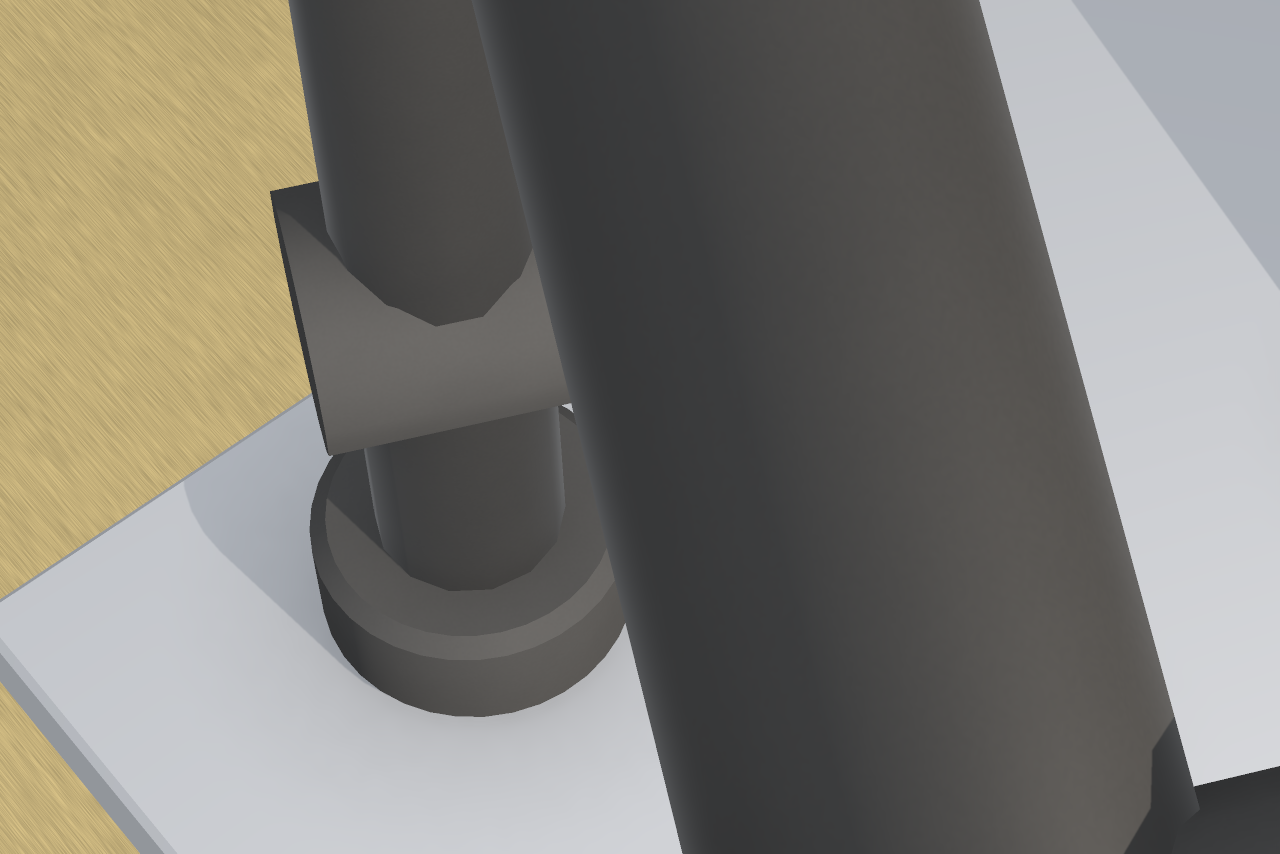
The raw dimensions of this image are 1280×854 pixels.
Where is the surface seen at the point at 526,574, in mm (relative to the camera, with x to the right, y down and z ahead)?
(-26, 34, 765)

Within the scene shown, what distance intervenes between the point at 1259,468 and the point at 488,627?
0.197m

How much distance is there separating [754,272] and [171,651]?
540 mm

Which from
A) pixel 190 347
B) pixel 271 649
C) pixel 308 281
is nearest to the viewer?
pixel 308 281

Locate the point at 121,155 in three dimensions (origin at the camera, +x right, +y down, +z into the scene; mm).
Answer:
(-309, -162, 2005)

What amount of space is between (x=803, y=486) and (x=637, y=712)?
51.8 cm

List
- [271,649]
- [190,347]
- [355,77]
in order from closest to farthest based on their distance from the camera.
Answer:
1. [355,77]
2. [271,649]
3. [190,347]

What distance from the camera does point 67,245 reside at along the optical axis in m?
1.969

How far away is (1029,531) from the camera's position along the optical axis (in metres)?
0.273

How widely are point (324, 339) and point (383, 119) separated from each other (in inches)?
2.54

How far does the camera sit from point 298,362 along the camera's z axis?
1921 millimetres

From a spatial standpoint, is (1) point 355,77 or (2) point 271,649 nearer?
(1) point 355,77

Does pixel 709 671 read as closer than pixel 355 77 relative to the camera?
Yes

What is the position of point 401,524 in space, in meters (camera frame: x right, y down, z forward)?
(-0.053, 0.022, 0.747)

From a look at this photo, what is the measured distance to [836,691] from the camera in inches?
10.59

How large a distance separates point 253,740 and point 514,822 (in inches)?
2.56

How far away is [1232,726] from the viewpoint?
2.559ft

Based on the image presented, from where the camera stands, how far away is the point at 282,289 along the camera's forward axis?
1.949 m

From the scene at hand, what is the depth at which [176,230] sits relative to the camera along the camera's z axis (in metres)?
1.974

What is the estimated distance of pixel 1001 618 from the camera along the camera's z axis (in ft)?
0.883

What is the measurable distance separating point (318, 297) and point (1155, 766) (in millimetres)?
414

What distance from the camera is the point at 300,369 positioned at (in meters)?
1.919
